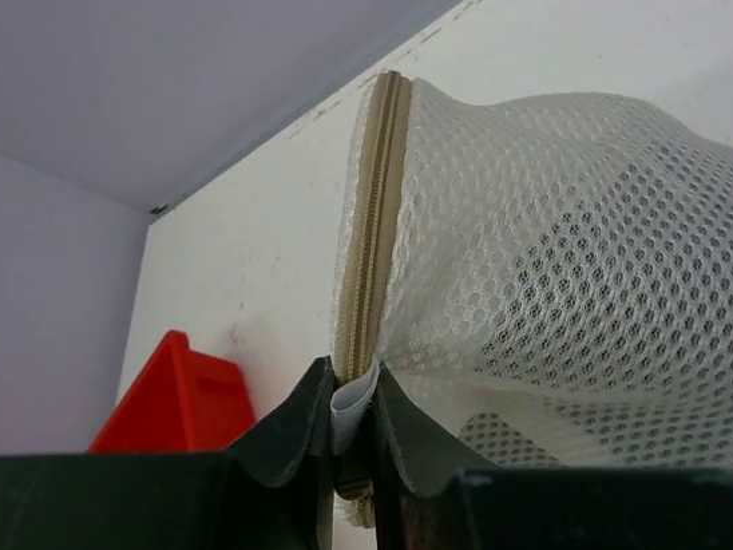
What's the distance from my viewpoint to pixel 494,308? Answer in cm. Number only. 13.7
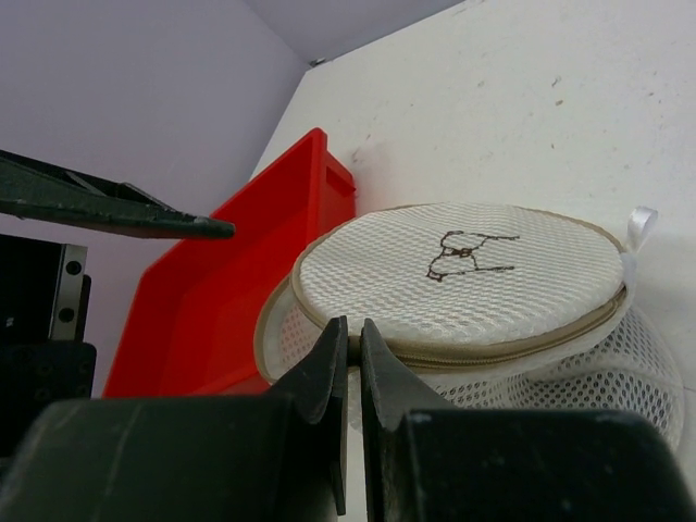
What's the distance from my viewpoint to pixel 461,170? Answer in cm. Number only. 41.6
